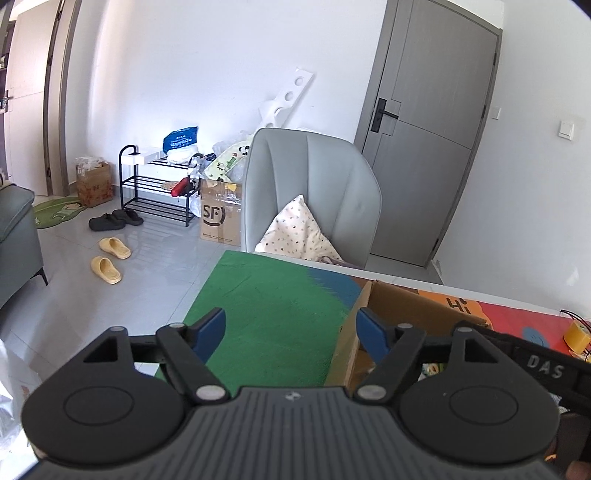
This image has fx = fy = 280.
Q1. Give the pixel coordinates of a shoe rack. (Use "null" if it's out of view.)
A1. x=155, y=185

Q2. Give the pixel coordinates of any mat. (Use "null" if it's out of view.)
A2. x=273, y=314

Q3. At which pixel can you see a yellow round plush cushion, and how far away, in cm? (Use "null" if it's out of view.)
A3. null

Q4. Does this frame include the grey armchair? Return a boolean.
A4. true

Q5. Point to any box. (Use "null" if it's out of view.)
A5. x=406, y=307

